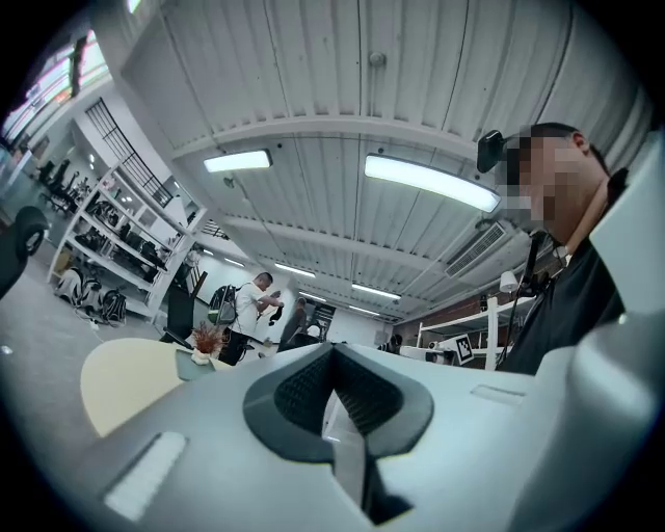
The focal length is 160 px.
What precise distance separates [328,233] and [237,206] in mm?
2112

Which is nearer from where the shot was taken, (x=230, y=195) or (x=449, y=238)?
(x=449, y=238)

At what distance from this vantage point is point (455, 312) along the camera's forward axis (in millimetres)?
2763

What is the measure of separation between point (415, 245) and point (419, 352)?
2433 mm

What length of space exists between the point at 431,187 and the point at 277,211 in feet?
8.255

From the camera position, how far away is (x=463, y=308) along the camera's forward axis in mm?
2531

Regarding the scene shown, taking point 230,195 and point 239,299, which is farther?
point 230,195

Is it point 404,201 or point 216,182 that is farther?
point 216,182

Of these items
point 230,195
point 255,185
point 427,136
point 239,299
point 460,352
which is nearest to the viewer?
point 460,352

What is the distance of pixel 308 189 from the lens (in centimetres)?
209.9

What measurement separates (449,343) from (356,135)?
1723 millimetres

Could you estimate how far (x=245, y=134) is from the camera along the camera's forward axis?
1295 millimetres

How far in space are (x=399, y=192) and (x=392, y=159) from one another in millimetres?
689

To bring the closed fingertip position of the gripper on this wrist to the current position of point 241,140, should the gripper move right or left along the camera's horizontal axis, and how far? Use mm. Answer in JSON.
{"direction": "left", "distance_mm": 1189}

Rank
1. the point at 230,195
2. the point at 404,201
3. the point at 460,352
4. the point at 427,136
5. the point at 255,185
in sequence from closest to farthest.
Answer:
1. the point at 460,352
2. the point at 427,136
3. the point at 404,201
4. the point at 255,185
5. the point at 230,195

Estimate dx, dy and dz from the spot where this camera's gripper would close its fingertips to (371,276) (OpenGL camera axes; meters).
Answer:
(0.995, -0.259, -3.802)

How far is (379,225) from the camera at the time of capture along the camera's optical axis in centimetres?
227.7

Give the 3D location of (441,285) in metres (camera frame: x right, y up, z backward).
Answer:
(2.469, -0.467, -3.127)

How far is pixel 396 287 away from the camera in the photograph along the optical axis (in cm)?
395.6

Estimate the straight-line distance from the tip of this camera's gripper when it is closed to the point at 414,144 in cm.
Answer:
172.4

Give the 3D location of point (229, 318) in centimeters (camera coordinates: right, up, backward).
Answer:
(-101.3, -53.2, -134.4)

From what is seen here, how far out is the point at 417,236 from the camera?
2.166 m

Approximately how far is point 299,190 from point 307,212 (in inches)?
17.63

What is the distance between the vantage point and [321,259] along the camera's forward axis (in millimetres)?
3971

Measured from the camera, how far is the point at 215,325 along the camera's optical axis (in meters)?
1.250

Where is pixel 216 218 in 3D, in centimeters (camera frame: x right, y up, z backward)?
(-286.9, 114.6, -332.2)

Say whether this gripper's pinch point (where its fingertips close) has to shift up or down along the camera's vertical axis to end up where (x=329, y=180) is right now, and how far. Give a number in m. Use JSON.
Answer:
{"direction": "up", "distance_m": 1.120}
